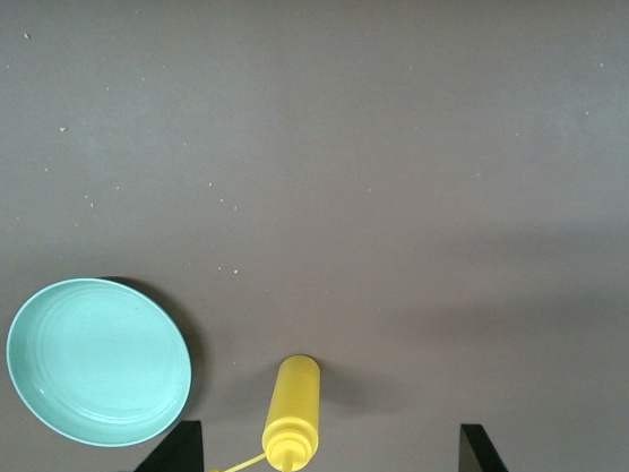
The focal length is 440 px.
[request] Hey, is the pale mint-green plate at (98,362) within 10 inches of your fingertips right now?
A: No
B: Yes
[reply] A
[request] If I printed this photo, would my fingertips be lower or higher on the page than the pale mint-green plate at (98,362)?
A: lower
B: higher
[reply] A
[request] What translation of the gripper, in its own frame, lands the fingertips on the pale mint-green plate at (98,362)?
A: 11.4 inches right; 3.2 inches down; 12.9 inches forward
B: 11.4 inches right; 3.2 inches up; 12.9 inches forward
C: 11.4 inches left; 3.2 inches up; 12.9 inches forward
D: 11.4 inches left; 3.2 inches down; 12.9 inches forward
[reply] D
